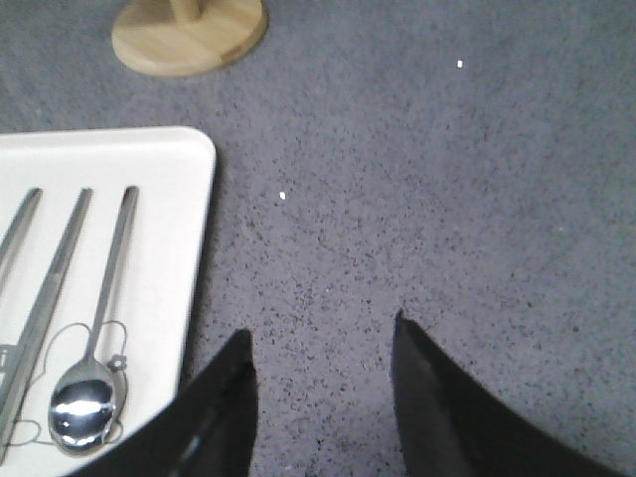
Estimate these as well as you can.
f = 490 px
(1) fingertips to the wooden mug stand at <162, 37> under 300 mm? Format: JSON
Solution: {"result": false}
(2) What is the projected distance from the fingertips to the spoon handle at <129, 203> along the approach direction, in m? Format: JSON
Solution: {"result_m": 0.24}
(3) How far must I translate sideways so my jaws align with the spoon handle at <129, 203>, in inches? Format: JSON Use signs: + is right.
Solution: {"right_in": -5}
